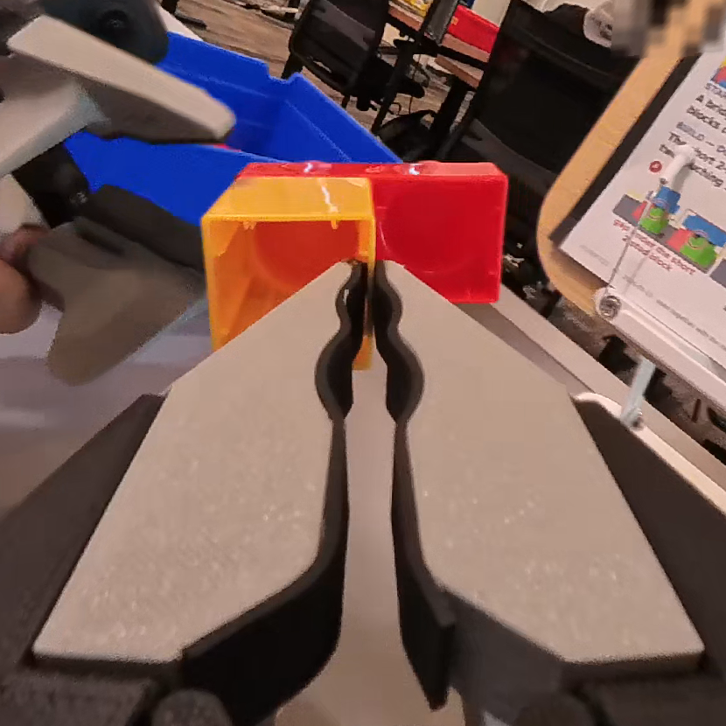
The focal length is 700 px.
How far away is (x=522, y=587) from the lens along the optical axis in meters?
0.07

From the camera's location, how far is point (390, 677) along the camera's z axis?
283 millimetres

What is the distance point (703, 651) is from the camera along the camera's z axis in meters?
0.07

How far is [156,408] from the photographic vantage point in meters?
0.09

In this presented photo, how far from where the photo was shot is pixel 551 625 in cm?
6.8

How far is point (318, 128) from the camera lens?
577 mm

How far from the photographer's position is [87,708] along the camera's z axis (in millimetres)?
62

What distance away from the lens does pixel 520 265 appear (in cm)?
236.5
